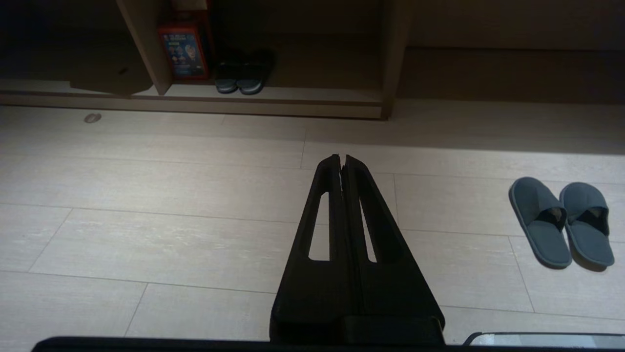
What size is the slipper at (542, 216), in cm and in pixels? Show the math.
True span ≈ 25.8 cm
Opposite edges: (523, 177), (566, 266)
Apparent span = √((566 − 523)² + (266 − 177)²) = 99 px
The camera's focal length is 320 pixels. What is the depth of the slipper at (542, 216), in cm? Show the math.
Distance from the camera = focal length × true span ÷ apparent span = 320 × 25.8 ÷ 99 = 83.4 cm
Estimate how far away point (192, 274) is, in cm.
77.6
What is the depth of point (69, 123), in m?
1.153
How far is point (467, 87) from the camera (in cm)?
124.1
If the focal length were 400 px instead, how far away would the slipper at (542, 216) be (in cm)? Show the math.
Distance from the camera = focal length × true span ÷ apparent span = 400 × 25.8 ÷ 99 = 104.2 cm
